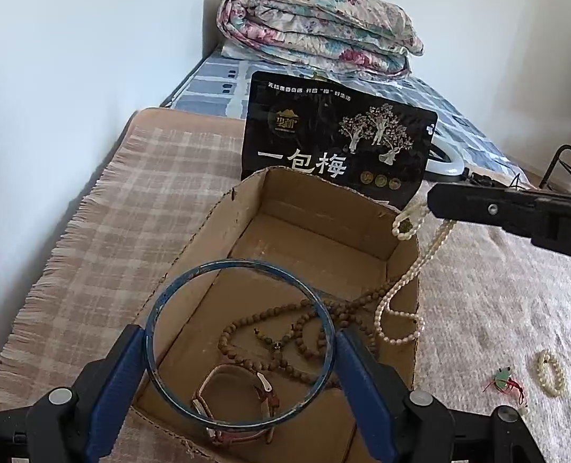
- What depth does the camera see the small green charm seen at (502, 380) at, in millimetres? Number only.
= 257
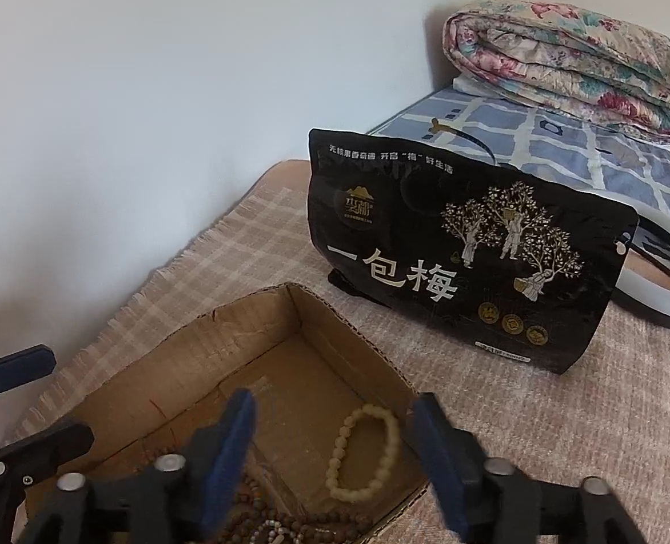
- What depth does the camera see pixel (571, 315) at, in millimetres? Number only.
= 189
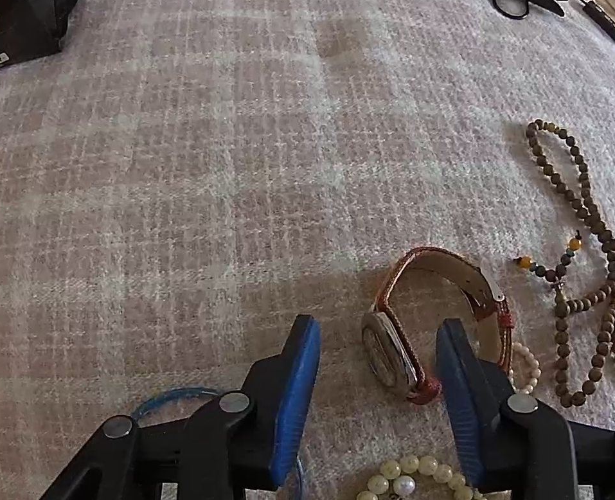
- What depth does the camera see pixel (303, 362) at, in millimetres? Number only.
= 97
